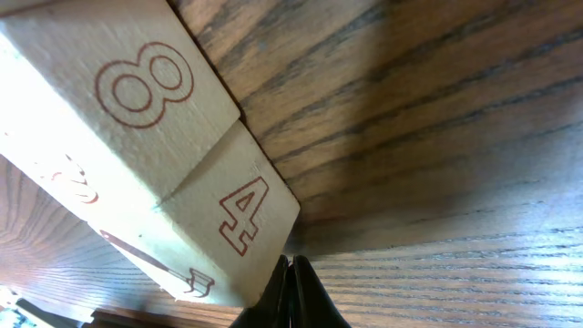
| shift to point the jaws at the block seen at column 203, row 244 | Left 2 centimeters / up 3 centimeters. |
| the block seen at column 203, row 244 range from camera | 5 centimeters. |
